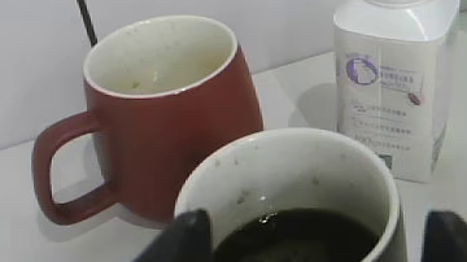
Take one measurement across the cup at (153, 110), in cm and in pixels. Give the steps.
Real size ≈ 12.8 cm
Edge pixels: (47, 216), (233, 33)
Size in the image = sqrt((233 - 47)^2 + (216 - 33)^2) = 261 px
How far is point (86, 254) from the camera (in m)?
0.324
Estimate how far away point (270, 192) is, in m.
0.269
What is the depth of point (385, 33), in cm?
30.5
